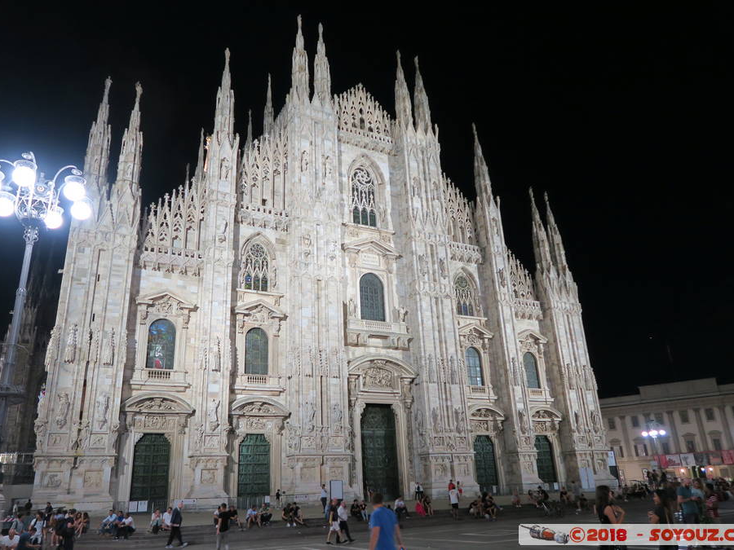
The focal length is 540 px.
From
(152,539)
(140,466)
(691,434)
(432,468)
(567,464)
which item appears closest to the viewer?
(152,539)

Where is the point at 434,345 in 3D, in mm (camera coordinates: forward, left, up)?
(30448, -3814, -4020)

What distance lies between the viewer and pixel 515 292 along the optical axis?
36.1 meters

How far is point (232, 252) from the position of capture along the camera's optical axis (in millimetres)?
26643

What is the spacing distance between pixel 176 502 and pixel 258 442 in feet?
30.6

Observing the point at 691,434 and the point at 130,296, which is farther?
the point at 691,434

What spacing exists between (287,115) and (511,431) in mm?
23258

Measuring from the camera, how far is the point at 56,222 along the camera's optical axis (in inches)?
633

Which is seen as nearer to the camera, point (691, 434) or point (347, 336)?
point (347, 336)

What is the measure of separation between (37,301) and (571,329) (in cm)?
3737

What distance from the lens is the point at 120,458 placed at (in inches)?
888

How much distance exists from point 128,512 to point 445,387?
16656 millimetres

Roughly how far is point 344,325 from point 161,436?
10799mm

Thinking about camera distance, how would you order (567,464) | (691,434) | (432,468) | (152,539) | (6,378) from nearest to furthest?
1. (6,378)
2. (152,539)
3. (432,468)
4. (567,464)
5. (691,434)

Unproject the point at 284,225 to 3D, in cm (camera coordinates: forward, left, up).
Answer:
(2988, 463, 279)

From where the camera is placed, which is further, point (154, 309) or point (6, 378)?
point (154, 309)

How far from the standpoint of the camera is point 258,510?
74.6 feet

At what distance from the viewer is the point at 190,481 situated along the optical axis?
22.9m

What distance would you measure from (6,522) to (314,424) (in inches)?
530

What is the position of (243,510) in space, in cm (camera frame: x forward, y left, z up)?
(2401, 557, -1062)

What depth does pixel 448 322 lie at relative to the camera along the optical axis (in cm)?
3145

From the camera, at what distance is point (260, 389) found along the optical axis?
26005mm

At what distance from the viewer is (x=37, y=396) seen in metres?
33.5
